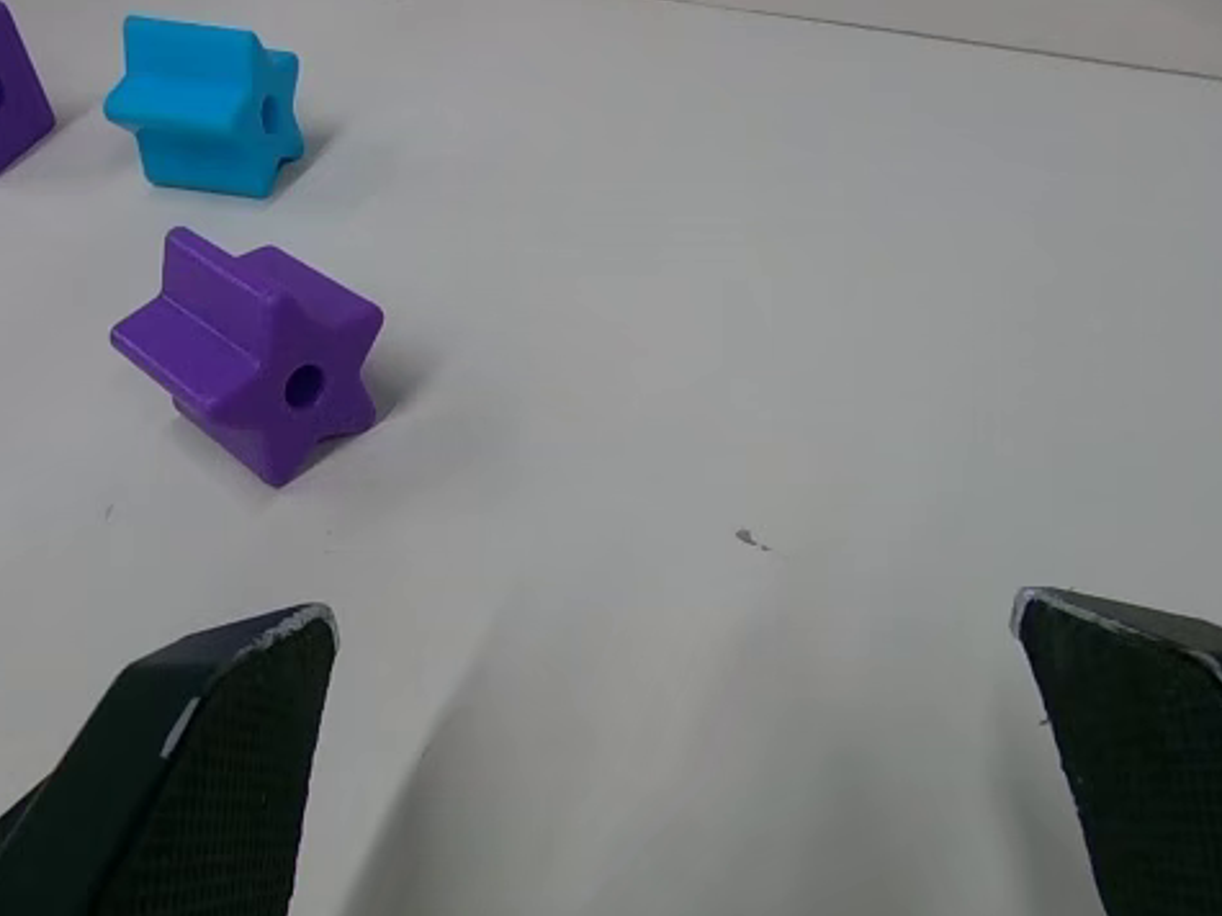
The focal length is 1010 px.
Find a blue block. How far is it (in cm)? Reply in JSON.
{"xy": [207, 101], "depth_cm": 20.6}
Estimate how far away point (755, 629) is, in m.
0.144
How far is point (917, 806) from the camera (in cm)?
12.6
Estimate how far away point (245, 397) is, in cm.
15.1
